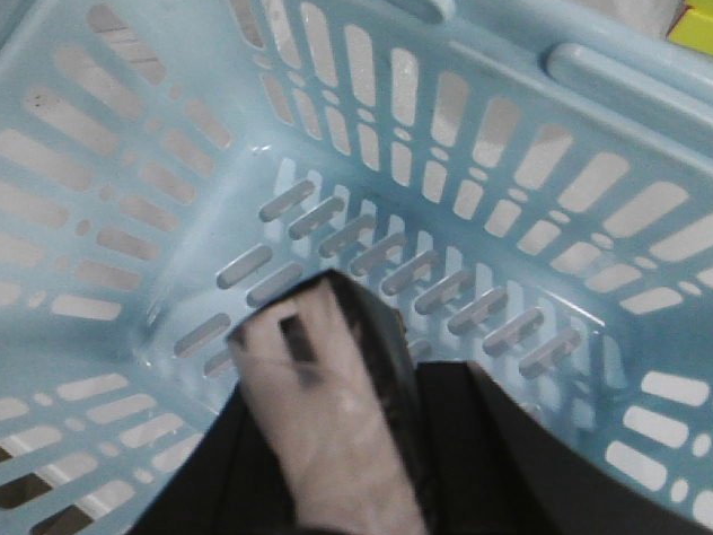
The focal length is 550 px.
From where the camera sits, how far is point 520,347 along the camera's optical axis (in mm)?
312

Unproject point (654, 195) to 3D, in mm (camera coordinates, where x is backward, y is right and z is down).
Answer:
(-182, 97, -23)

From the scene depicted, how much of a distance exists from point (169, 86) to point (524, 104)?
0.163m

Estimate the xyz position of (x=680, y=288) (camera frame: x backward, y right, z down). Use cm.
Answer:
(-23.2, 13.3, 0.8)

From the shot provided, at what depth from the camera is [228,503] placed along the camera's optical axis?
79 mm

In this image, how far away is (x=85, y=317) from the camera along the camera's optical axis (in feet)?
0.941

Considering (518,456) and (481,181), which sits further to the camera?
(481,181)

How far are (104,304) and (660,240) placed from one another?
26.3cm

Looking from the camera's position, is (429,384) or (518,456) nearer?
(518,456)

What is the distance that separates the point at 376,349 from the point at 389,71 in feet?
0.475

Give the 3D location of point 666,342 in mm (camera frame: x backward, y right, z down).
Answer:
(-266, 145, 35)

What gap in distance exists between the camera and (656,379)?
27.2 centimetres

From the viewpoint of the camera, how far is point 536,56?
0.162 metres

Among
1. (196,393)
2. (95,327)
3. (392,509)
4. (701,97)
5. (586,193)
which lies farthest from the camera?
(196,393)

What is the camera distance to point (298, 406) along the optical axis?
0.085 m

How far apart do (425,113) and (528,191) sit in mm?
54

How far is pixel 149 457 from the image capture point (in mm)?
255

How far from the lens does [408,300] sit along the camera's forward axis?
1.054 ft

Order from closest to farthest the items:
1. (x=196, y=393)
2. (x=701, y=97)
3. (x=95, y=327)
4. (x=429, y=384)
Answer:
(x=429, y=384) → (x=701, y=97) → (x=95, y=327) → (x=196, y=393)

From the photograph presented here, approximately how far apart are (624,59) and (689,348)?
15.4cm

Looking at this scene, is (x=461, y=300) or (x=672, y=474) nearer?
(x=672, y=474)

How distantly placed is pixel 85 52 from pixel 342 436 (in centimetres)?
19.0

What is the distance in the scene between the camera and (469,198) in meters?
0.271
